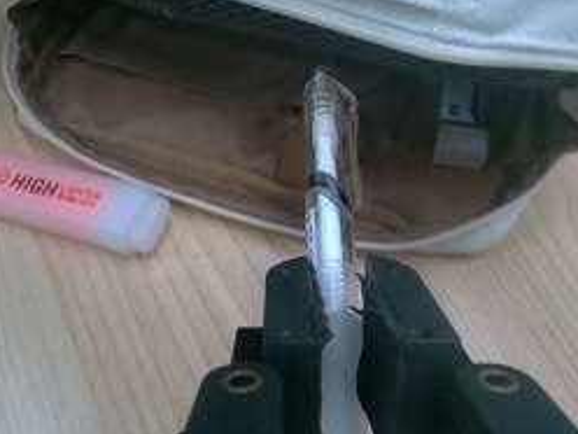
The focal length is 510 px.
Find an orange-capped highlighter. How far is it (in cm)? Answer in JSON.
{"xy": [103, 211], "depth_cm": 17.4}
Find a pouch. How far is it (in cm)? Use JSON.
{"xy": [157, 78], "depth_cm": 20.6}
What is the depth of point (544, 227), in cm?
17.7
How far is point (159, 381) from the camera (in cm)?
15.8
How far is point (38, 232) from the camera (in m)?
0.188
